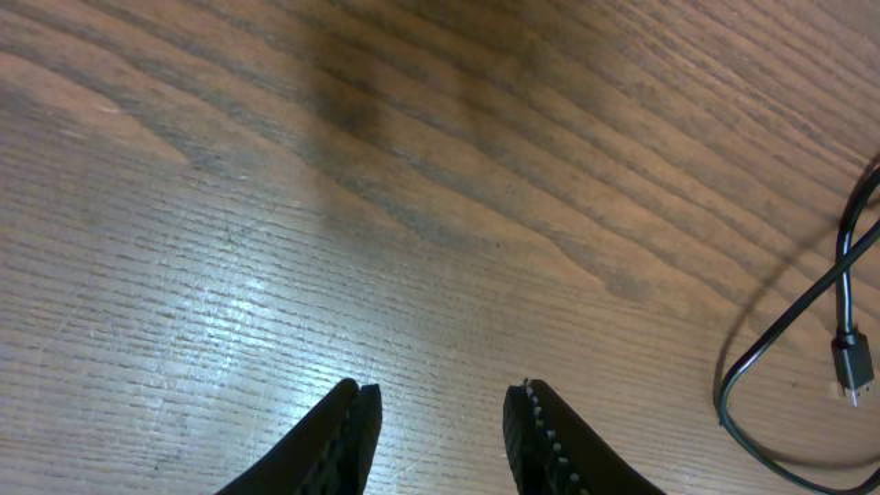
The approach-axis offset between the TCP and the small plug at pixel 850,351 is 4.2 inches.
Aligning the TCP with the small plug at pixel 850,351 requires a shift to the right.
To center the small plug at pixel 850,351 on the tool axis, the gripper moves 8.1 inches to the right and 2.8 inches down.
